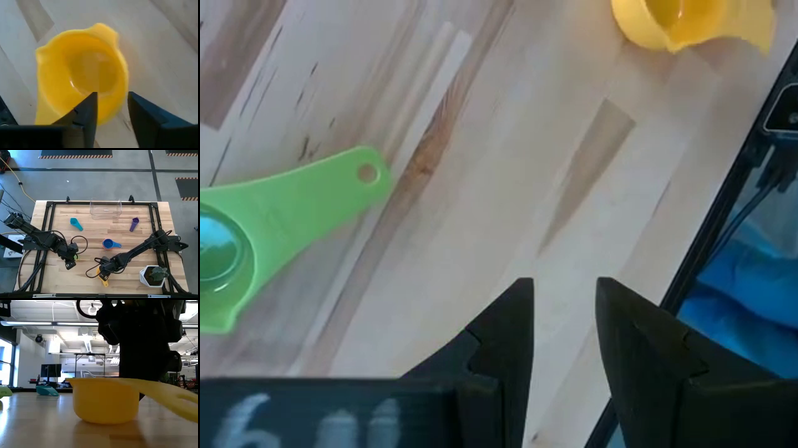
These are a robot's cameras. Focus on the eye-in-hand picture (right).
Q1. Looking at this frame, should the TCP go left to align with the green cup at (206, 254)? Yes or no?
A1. yes

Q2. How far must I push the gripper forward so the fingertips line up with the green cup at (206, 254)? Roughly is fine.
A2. 9 centimetres

